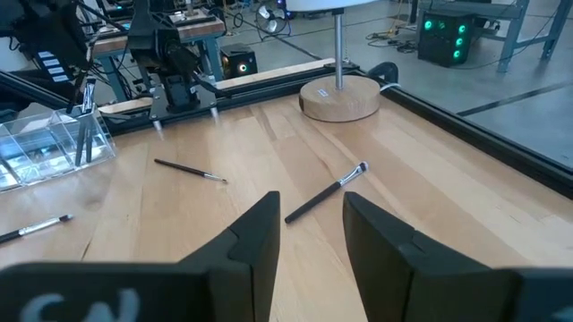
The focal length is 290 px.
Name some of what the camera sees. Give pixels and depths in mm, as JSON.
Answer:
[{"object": "container", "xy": [45, 142], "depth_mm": 435}]

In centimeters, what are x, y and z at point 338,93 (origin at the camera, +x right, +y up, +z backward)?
(9.5, 11.5, -49.9)

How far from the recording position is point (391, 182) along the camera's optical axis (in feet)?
1.118

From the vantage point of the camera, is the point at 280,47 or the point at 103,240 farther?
the point at 280,47

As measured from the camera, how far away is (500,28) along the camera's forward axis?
2983mm

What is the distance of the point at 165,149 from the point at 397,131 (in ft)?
1.218

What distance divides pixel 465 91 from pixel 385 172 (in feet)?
8.877

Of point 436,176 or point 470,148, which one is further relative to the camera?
point 470,148

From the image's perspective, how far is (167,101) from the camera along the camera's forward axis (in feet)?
1.879

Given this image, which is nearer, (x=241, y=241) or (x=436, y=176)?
(x=241, y=241)

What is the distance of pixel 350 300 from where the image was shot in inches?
8.94

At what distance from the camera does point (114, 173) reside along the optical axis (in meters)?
0.433

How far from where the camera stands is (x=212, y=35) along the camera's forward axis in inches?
70.99

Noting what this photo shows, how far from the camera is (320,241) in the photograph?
281 millimetres

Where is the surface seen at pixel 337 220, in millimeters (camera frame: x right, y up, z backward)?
(56, -63, -300)

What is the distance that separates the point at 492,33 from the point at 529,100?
1.093m

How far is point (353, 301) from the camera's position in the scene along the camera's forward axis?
8.88 inches

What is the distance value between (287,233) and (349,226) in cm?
20.7
